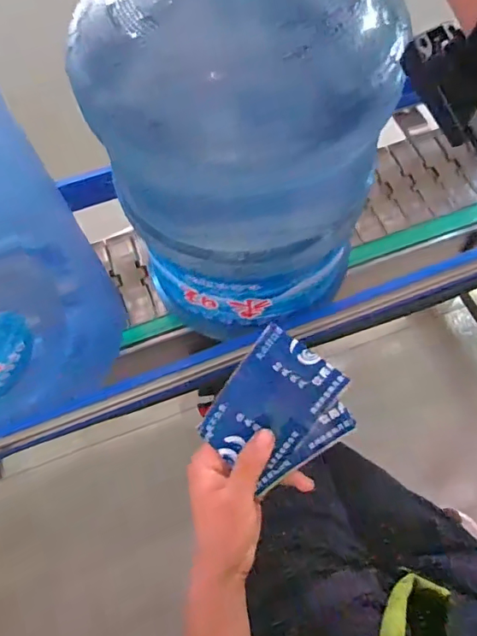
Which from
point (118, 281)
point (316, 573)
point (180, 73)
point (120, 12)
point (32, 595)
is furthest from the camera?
point (32, 595)

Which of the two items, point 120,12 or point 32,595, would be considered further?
point 32,595

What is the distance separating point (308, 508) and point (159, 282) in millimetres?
342

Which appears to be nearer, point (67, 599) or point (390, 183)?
point (390, 183)

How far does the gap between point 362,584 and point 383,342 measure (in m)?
1.028

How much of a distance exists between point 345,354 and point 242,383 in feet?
4.053

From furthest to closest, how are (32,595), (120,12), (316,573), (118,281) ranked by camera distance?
(32,595)
(118,281)
(316,573)
(120,12)

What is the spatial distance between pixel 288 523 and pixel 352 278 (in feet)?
1.164

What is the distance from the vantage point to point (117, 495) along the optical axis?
153.8cm

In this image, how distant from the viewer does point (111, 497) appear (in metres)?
1.530

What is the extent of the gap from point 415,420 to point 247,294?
1.188 meters

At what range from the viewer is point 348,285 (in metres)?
0.735

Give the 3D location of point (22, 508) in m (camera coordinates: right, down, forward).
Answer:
(-0.636, 0.561, 1.426)

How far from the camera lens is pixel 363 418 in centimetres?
156.7

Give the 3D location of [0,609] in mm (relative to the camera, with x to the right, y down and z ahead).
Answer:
(-663, 813, 1348)

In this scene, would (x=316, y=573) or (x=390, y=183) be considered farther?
(x=390, y=183)

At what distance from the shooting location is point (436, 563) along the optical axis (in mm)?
553

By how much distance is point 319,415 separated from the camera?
383 mm

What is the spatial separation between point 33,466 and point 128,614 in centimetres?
52.2

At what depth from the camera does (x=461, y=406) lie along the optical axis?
1.425m

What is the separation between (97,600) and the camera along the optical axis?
4.676 ft

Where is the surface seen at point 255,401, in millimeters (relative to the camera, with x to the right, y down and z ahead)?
(13, 66, 381)

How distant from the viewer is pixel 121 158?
1.299ft
